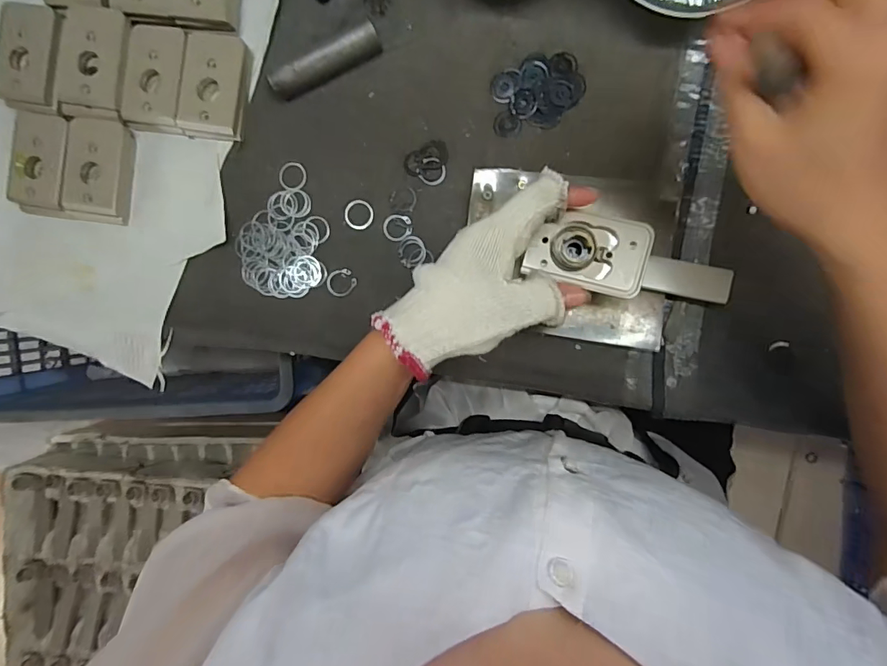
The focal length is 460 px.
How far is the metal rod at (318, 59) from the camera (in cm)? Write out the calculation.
Edges: (271, 90), (378, 34)
Physical span ≈ 9.8 cm
Apparent span = √((378 − 271)² + (90 − 34)²) = 121 px
Depth = focal length × physical span / apparent span = 460 × 9.8 / 121 = 37.3 cm
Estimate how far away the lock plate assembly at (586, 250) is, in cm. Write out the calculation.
Edges: (531, 240), (645, 269)
Physical span ≈ 7.9 cm
Apparent span = √((645 − 531)² + (269 − 240)²) = 118 px
Depth = focal length × physical span / apparent span = 460 × 7.9 / 118 = 30.8 cm
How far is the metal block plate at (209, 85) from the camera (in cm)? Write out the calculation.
Edges: (223, 33), (208, 137)
Physical span ≈ 8.8 cm
Apparent span = √((223 − 208)² + (137 − 33)²) = 105 px
Depth = focal length × physical span / apparent span = 460 × 8.8 / 105 = 38.6 cm
